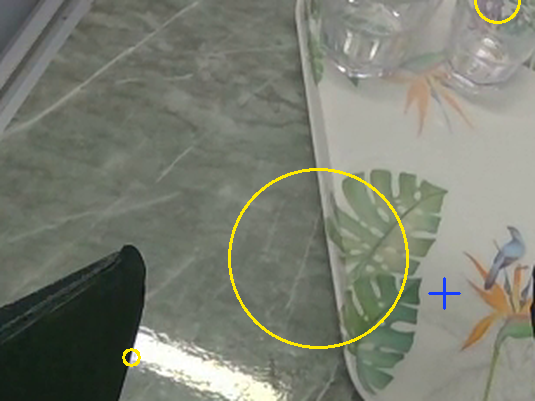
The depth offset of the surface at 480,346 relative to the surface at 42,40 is -8 cm.
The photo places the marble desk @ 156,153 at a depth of 42 cm.
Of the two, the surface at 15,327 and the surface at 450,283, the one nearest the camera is the surface at 15,327.
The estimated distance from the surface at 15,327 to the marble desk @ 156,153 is 32 cm.
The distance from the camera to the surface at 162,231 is 40 cm.
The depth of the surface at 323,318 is 39 cm.
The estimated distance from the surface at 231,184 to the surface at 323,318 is 10 cm.
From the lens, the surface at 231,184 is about 41 cm away.
